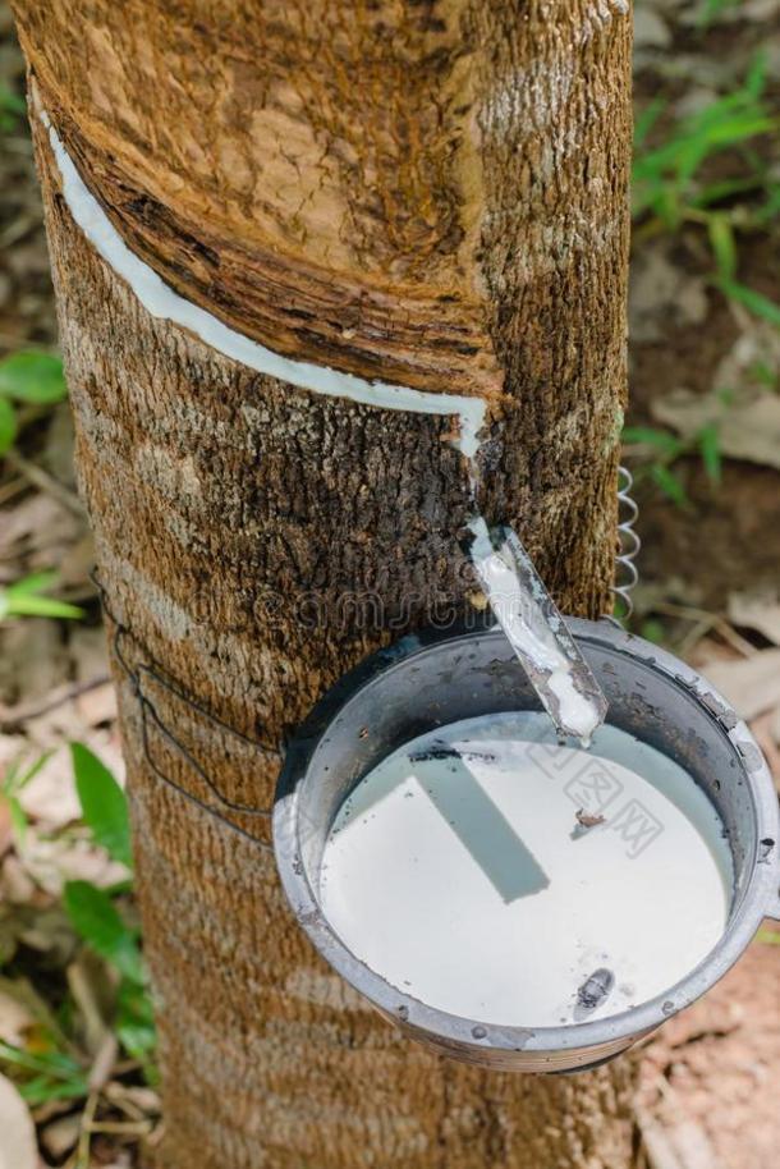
Question: What's the minimum gripper opening that fits around the dry fallen leaf at (663, 296)?
[1] 12 centimeters
[2] 8 centimeters
[3] 4 centimeters
[4] 5 centimeters
Answer: 4

